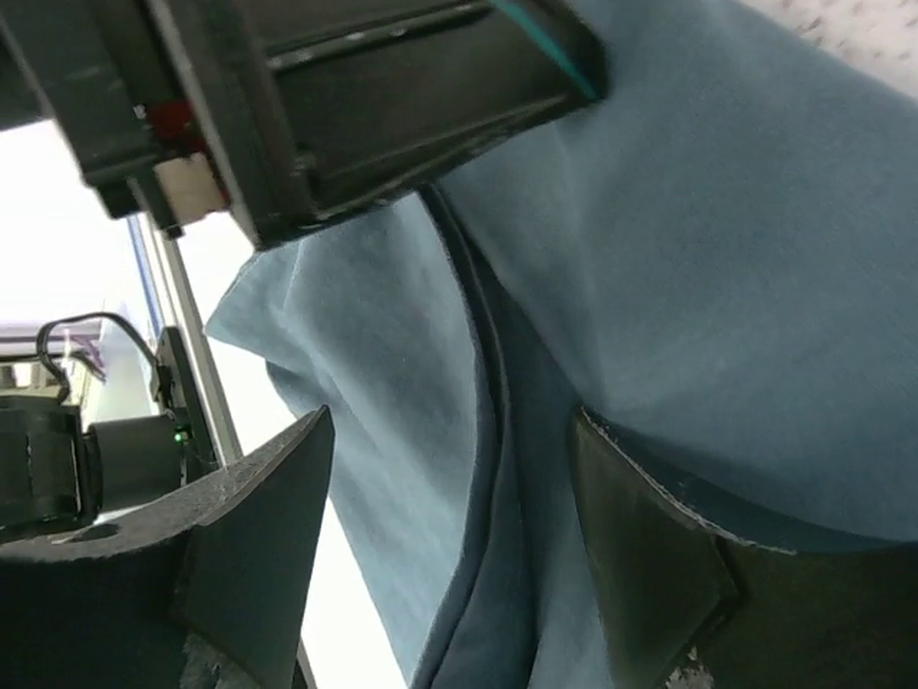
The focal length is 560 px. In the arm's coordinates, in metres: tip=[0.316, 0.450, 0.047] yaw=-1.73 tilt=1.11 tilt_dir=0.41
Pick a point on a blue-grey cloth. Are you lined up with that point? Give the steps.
Blue-grey cloth: at (686, 257)
Going straight down, the gripper lands at: (483, 419)
Gap right in the picture: about 0.055 m
Gap up in the picture: about 0.039 m
Picture right, in the arm's axes = (cos(yaw), sin(yaw)) = (cos(-1.73), sin(-1.73)) = (-0.159, -0.987)
Picture up, in the arm's axes = (-sin(yaw), cos(yaw)) = (0.987, -0.159)
Move = gap right * picture right + gap up * picture up = 0.055 * (-0.159, -0.987) + 0.039 * (0.987, -0.159) = (0.030, -0.060) m
Goal = tip + move = (0.316, 0.450) + (0.030, -0.060) = (0.346, 0.390) m
Distance to move = sqrt(0.030^2 + (-0.060)^2) = 0.067 m
Lined up (within 0.02 m)? 0.067 >= 0.02, so no
